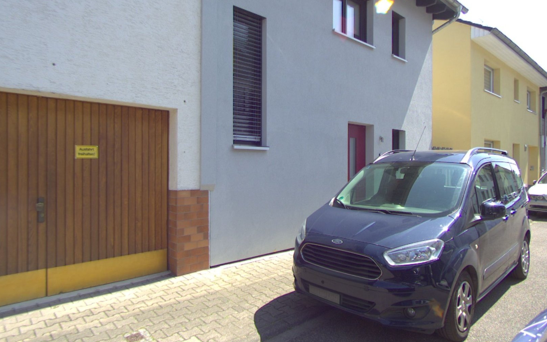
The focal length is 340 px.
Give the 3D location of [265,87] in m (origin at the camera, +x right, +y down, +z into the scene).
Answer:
(-0.14, -1.35, 5.60)

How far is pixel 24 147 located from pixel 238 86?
2.92 meters

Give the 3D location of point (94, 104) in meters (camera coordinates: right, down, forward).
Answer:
(-2.21, -0.79, 4.04)

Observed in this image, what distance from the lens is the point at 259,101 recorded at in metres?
5.65

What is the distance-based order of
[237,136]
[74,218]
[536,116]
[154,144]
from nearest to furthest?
[74,218], [154,144], [237,136], [536,116]

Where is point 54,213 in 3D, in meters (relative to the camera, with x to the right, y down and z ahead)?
(-2.48, 0.47, 3.74)

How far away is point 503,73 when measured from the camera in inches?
545

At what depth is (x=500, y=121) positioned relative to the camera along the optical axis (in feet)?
44.5

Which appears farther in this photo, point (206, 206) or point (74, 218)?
point (206, 206)

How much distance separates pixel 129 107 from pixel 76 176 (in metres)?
1.06

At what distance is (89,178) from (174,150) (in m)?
1.12

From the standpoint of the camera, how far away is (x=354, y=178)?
4587mm

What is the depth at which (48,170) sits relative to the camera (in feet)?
12.1

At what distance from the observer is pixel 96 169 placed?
405cm

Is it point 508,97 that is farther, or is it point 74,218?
point 508,97

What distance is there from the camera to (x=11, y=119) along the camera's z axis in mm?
3481

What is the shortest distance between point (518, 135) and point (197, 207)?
16154 mm

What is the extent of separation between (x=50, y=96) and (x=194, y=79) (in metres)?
1.76

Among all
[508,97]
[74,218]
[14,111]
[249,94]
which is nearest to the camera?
[14,111]

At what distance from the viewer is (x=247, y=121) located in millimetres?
5776

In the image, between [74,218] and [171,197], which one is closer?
[74,218]

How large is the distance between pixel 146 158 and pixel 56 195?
113 centimetres

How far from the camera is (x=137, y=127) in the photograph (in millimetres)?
4393
